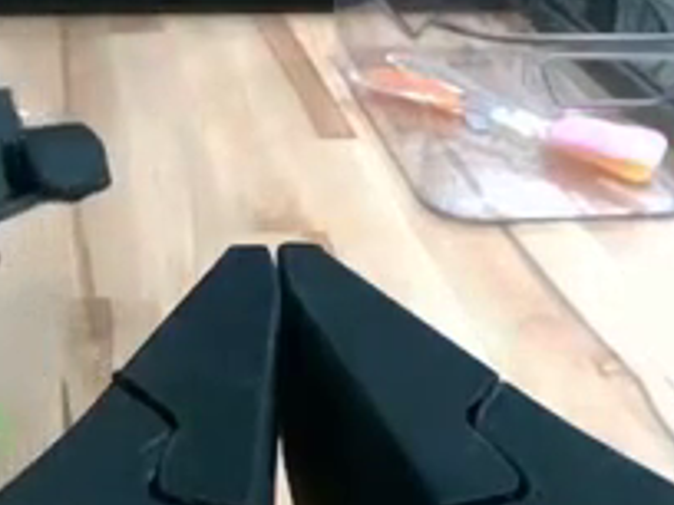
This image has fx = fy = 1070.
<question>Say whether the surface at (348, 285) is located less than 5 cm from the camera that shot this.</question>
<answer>no</answer>
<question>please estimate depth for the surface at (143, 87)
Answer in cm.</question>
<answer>I'd say 65.2 cm.</answer>
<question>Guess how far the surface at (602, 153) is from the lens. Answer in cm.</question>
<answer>55.0 cm.</answer>
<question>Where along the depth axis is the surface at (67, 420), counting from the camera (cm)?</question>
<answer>Estimated at 40.1 cm.</answer>
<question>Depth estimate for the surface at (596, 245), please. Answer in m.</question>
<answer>Depth: 0.555 m.</answer>
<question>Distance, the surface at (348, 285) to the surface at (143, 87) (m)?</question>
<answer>Straight line: 0.578 m.</answer>
